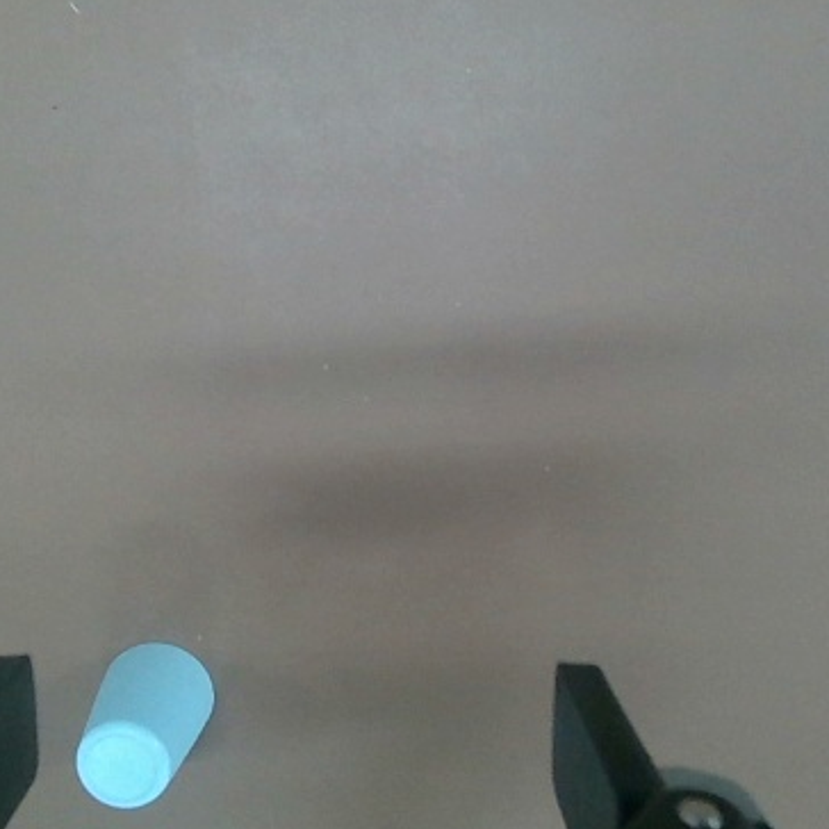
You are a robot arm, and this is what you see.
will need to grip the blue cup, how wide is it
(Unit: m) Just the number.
0.065
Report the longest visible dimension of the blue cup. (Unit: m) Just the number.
0.101
